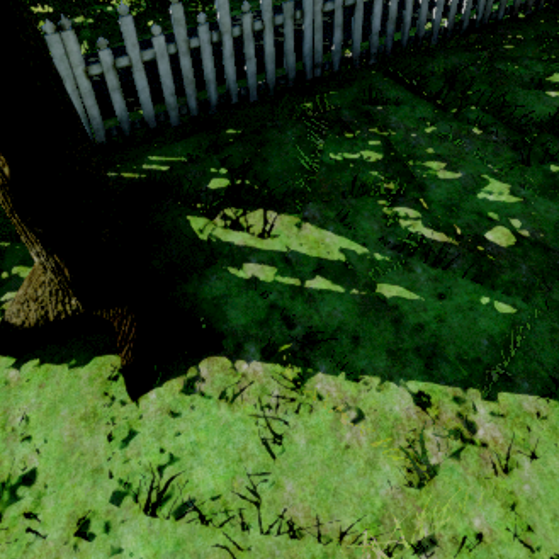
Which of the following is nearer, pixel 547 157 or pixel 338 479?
pixel 338 479

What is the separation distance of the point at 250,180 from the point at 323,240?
0.80 m

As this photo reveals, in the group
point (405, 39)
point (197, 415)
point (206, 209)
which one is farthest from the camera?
point (405, 39)

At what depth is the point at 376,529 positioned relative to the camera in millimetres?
2487

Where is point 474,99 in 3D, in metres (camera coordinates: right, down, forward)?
(1.67, -1.54, 4.43)

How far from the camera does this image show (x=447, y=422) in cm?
275

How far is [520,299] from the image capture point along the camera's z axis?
10.3 feet

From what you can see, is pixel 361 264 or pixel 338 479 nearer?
pixel 338 479

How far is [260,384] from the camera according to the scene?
2.91 m

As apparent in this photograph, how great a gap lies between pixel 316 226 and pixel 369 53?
2275mm

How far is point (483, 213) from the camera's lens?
11.8 ft

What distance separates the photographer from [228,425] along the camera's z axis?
2.79 meters

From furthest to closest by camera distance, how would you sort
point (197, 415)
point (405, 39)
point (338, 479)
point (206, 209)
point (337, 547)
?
point (405, 39), point (206, 209), point (197, 415), point (338, 479), point (337, 547)

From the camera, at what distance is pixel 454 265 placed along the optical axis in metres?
3.32

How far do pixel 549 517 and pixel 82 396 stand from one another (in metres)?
2.21

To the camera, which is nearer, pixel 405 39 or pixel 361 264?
pixel 361 264

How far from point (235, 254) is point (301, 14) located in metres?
2.23

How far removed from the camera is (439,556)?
242cm

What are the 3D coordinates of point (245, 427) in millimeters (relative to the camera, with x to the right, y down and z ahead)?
(-162, 681, 2778)

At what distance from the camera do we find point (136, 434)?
2786 mm

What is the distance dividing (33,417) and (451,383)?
6.87 feet

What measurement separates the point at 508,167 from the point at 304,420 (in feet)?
7.83

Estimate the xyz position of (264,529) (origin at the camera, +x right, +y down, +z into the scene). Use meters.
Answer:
(-0.06, 1.02, 2.51)
